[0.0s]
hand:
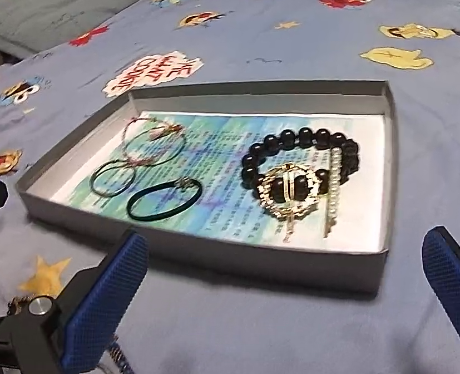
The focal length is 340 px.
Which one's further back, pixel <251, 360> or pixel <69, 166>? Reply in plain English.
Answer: Pixel <69, 166> is more distant.
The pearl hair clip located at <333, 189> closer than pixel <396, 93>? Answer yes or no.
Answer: yes
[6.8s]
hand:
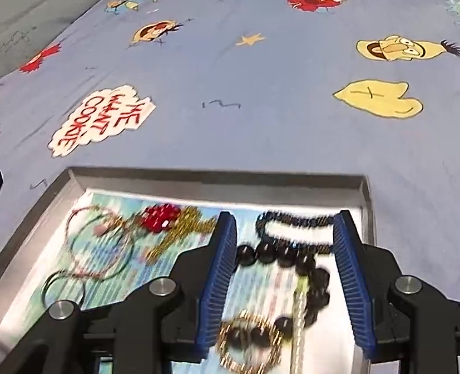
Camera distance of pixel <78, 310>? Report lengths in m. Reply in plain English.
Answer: I'd estimate 0.076 m.
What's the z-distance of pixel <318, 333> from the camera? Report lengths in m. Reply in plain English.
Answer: It's 0.189 m away.
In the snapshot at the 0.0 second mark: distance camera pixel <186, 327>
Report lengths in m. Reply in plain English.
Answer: Somewhere near 0.175 m.
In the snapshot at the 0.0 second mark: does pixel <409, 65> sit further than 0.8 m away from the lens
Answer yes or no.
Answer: no
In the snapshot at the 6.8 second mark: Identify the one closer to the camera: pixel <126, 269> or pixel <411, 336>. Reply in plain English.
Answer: Pixel <411, 336> is the nearer one.
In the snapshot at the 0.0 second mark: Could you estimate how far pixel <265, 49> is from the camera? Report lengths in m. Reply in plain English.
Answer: Roughly 0.487 m from the viewpoint.
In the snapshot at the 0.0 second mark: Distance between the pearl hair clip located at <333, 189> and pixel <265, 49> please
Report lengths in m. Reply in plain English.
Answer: approx 0.347 m
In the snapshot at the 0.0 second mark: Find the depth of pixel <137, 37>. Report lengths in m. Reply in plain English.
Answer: It's 0.695 m away.
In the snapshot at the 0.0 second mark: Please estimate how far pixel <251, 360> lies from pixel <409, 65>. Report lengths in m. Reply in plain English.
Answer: They're about 0.375 m apart.
